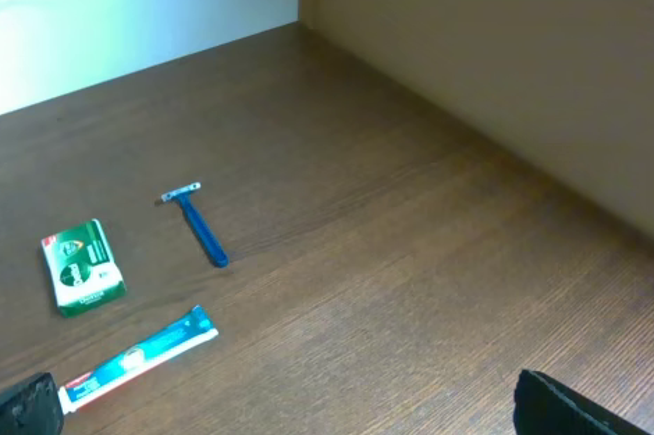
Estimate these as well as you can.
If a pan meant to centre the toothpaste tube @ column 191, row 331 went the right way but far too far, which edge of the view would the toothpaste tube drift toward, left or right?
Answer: right
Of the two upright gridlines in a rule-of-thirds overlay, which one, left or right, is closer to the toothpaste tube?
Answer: left
